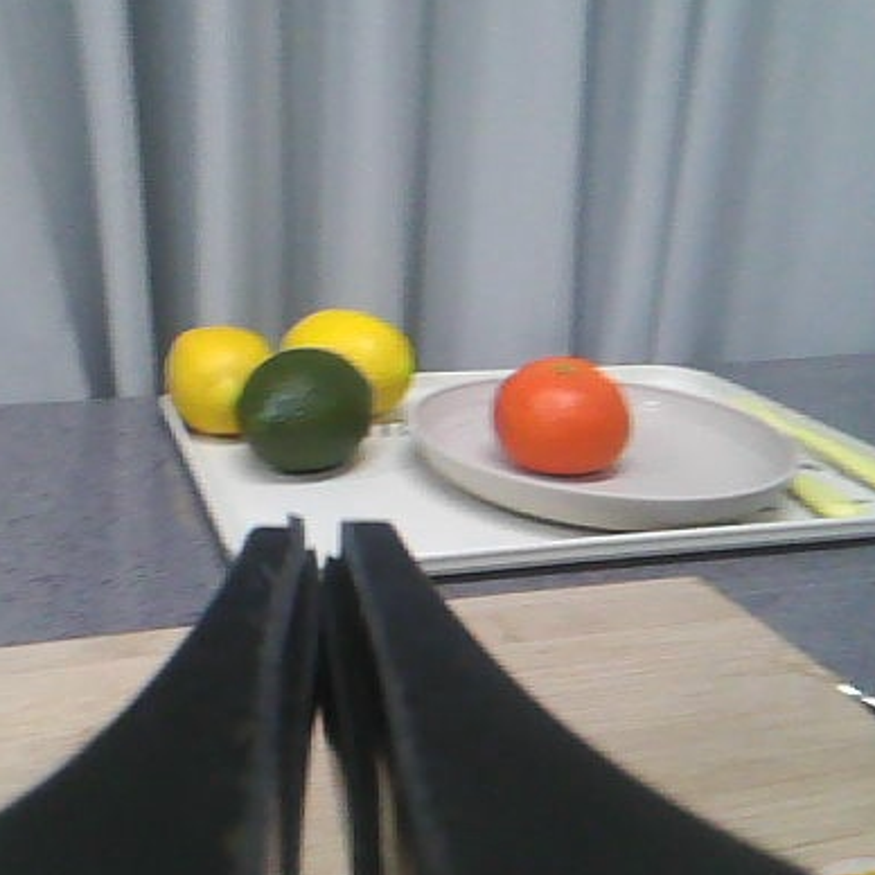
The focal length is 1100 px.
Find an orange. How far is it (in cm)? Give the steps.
Location: (560, 416)
Endpoints: (495, 416), (628, 416)
Size in the image = 628 - 495 = 133 px
Real size ≈ 6.7 cm
Depth = focal length · real size / size in the image = 1100 · 6.7 / 133 = 55.4 cm
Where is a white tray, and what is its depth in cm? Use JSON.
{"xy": [456, 533], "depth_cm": 52.0}
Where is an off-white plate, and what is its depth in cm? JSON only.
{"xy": [702, 461], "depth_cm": 62.6}
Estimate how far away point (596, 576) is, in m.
0.491
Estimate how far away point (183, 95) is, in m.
0.695
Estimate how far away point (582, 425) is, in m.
0.558
